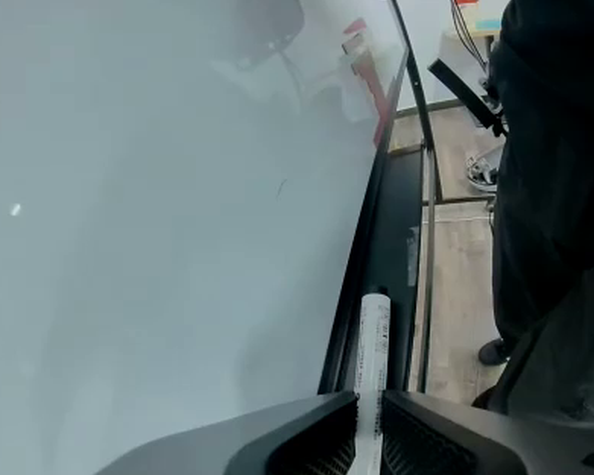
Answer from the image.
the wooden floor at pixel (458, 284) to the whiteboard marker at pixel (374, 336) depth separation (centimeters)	68.4
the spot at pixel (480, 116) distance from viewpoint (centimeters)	18.7
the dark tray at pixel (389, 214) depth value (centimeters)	17.4
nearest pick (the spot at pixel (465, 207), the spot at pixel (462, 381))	spot at pixel (462, 381)
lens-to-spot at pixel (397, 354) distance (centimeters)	10.3
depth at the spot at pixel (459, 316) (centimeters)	71.0
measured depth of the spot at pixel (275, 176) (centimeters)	11.8
